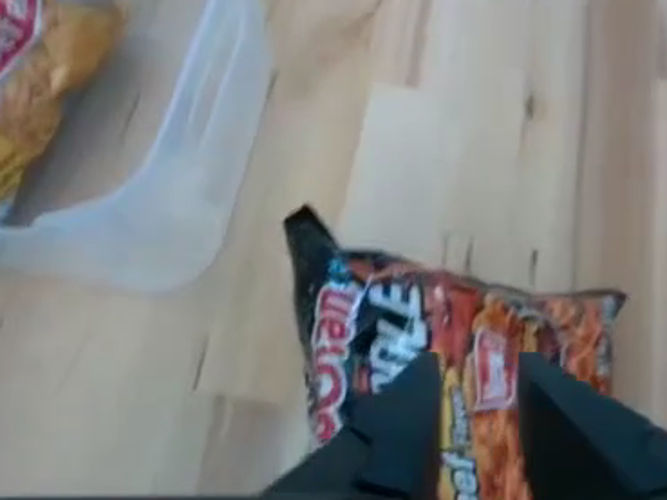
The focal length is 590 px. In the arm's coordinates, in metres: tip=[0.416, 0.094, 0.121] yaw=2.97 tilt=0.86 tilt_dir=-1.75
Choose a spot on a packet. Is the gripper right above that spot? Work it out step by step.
Packet: at (387, 309)
Spot straight below the gripper: (460, 452)
Gap right in the image ≈ -0.021 m
Gap up in the image ≈ 0.039 m
Image right, in the arm's axes = (cos(yaw), sin(yaw)) = (cos(2.97), sin(2.97)) = (-0.985, 0.171)
Image up, in the arm's axes = (-sin(yaw), cos(yaw)) = (-0.171, -0.985)
Move = gap right × image right + gap up × image up = -0.021 × (-0.985, 0.171) + 0.039 × (-0.171, -0.985) = (0.014, -0.042) m
Target = tip + move = (0.416, 0.094) + (0.014, -0.042) = (0.430, 0.052) m
Length of the move = √(0.014² + (-0.042)²) = 0.044 m
Lined up (within 0.02 m)? 0.044 ≥ 0.02, so no
